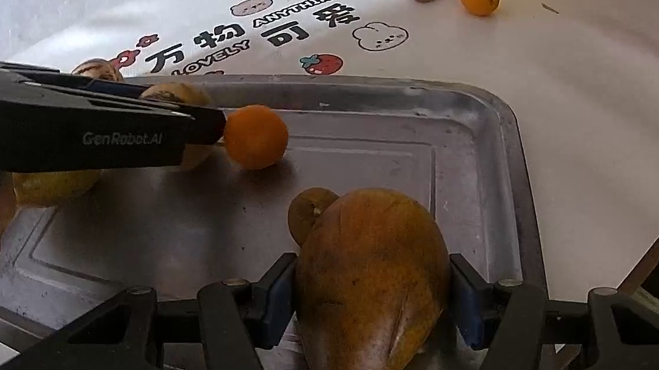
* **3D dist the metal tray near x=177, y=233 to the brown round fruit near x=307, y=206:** 7.8 centimetres
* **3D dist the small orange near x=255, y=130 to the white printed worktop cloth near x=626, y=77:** 25.6 centimetres
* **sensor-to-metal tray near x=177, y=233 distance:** 20.3 centimetres
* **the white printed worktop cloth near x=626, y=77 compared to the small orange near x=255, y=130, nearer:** the small orange
